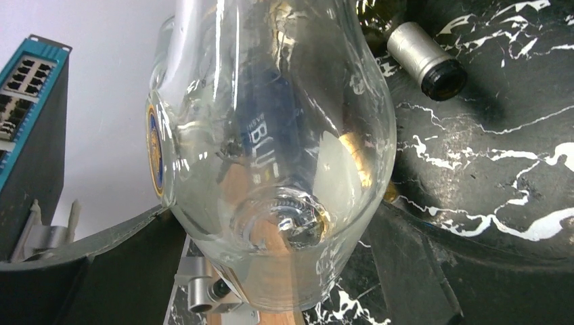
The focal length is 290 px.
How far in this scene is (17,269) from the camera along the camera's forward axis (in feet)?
0.17

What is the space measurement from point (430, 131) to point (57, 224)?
646mm

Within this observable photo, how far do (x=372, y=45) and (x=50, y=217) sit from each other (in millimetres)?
539

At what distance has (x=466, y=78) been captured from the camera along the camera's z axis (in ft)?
0.64

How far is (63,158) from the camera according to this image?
18.13 inches

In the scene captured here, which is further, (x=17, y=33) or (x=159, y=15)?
(x=159, y=15)

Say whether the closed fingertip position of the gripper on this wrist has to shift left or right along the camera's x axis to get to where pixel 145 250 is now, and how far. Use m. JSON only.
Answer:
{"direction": "left", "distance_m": 0.044}

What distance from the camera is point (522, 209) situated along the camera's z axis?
19.0 cm

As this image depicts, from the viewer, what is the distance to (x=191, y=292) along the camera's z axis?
1.245 feet

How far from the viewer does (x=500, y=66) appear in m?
0.22

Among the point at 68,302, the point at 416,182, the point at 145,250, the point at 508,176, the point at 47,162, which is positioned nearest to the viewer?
the point at 68,302

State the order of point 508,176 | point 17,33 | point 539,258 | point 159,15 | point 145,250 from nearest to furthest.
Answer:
point 145,250 → point 539,258 → point 508,176 → point 17,33 → point 159,15

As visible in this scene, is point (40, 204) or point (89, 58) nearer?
point (40, 204)

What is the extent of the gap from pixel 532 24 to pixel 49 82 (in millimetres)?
448

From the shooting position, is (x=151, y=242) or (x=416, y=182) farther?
(x=416, y=182)

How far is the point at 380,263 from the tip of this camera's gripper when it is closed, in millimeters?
56

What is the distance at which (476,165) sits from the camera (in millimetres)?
219

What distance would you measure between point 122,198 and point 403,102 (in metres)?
0.56

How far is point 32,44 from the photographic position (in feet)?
1.09

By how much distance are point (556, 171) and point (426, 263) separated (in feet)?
0.53

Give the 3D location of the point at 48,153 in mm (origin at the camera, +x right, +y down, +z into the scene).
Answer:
(-290, -15, 359)

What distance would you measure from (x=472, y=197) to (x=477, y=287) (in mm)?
181

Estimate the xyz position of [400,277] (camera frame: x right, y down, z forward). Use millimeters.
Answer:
(43, 40, 105)

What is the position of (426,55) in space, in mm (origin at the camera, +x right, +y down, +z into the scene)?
(102, -77, 205)

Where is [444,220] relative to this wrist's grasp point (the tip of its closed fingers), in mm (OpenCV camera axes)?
(130, 25, 79)

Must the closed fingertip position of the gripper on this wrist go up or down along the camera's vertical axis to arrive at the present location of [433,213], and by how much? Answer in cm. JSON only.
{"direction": "down", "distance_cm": 2.2}

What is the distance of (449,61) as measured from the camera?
0.633 feet
